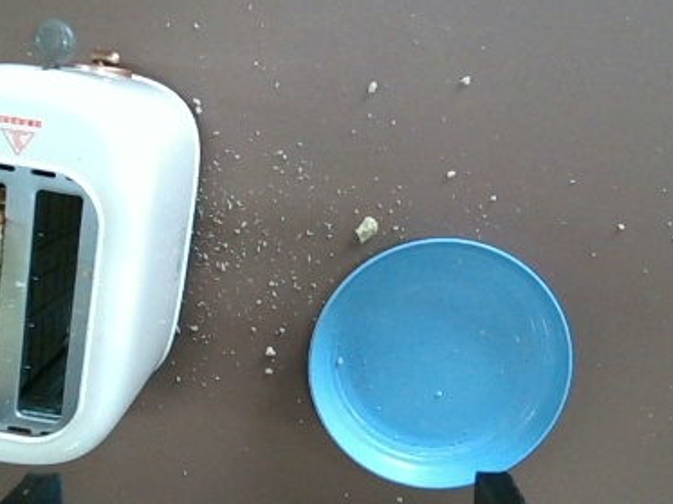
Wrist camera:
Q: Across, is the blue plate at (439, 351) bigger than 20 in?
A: no
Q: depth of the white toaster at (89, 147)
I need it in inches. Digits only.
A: 14.1
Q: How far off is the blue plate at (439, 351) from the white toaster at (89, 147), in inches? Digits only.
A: 12.3
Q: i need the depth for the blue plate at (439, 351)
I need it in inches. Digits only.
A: 21.3
